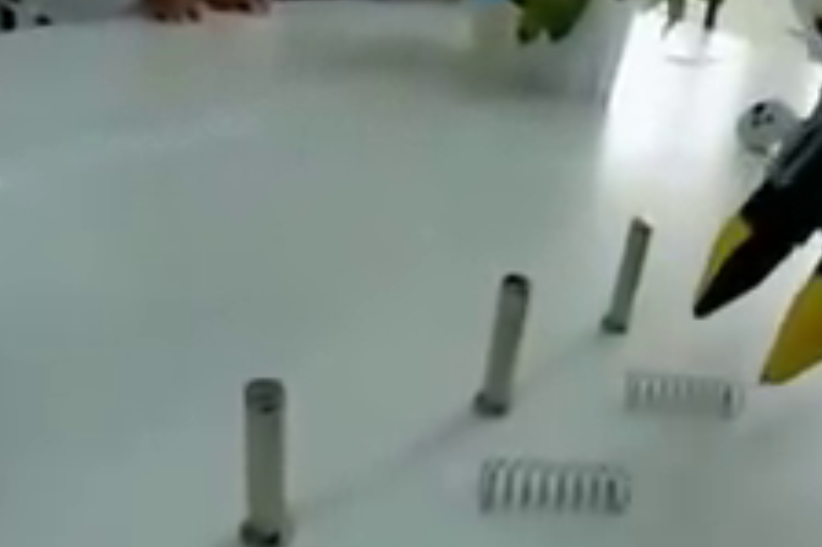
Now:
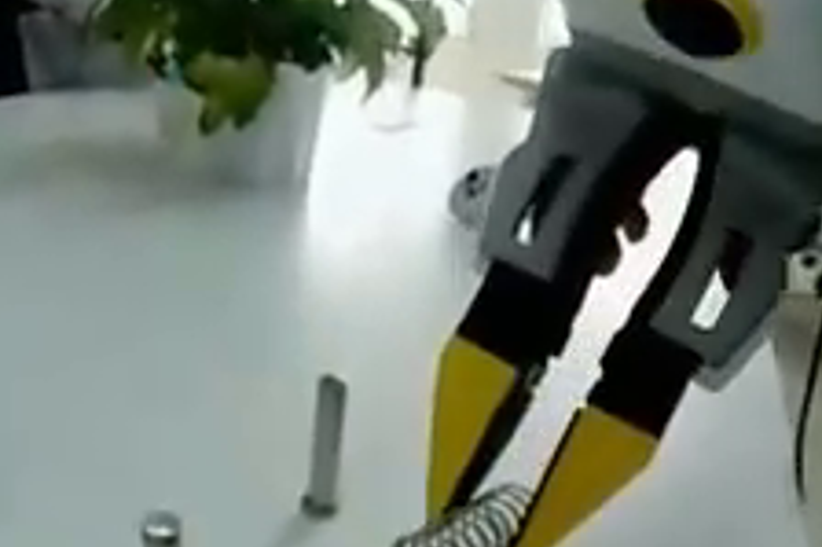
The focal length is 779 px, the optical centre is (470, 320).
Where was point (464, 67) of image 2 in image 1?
[753, 13]
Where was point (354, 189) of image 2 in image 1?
[650, 109]
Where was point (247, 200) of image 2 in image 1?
[554, 106]
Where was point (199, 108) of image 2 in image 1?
[517, 19]
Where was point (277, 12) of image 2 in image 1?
out of view
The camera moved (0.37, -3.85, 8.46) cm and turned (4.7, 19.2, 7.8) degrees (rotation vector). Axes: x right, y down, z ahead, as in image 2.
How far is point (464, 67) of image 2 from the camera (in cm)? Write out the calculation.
Match in image 1: (753, 13)
Lens distortion: too large to triangulate
Estimated depth ≈ 487.5 cm
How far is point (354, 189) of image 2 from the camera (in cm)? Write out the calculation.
Match in image 1: (650, 109)
Lens distortion: too large to triangulate
Estimated depth ≈ 79.7 cm
